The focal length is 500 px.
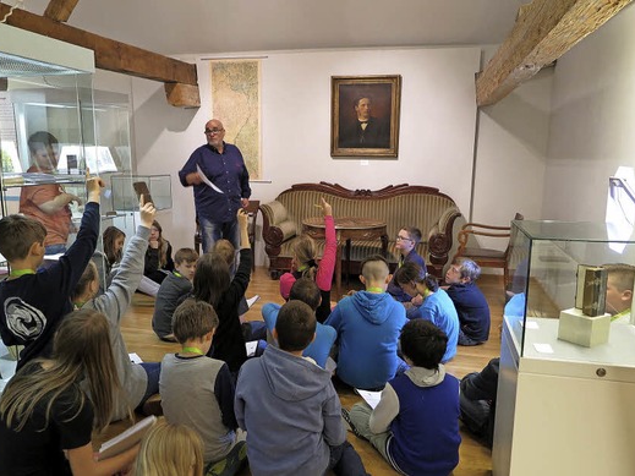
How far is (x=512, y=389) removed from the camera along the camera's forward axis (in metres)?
1.92

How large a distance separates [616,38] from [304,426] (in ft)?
12.4

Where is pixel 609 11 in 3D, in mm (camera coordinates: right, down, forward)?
(1425, -1105, 2521)

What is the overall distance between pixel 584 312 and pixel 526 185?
4.76 metres

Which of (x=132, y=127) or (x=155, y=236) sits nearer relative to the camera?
(x=155, y=236)

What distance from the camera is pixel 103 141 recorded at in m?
5.74

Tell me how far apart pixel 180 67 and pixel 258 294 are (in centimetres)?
309

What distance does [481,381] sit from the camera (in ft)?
8.30

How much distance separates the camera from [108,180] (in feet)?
18.0

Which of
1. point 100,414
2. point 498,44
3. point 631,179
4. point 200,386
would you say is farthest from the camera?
point 498,44

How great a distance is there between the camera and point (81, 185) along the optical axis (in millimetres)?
3001

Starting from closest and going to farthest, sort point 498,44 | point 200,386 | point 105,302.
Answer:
point 200,386 < point 105,302 < point 498,44

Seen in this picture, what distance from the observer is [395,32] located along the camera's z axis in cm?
606

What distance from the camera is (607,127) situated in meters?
4.05

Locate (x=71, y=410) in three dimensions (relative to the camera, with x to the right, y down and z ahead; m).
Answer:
(-0.74, 0.52, 1.49)

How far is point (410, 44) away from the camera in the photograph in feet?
20.4

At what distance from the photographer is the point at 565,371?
70.1 inches

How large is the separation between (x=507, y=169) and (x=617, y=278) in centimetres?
461

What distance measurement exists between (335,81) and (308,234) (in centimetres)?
222

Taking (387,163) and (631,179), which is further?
(387,163)

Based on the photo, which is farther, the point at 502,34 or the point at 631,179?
the point at 502,34

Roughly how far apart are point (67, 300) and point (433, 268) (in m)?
4.20

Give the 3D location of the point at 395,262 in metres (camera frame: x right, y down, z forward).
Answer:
(0.88, 0.27, 5.71)
